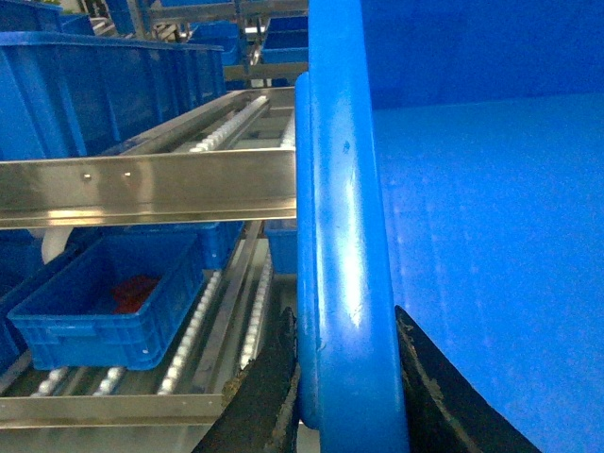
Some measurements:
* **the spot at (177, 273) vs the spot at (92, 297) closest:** spot at (177, 273)
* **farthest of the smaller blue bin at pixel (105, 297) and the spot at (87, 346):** smaller blue bin at pixel (105, 297)
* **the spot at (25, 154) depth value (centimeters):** 51.9
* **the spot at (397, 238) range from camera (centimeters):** 24.8
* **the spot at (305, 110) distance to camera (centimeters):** 9.6
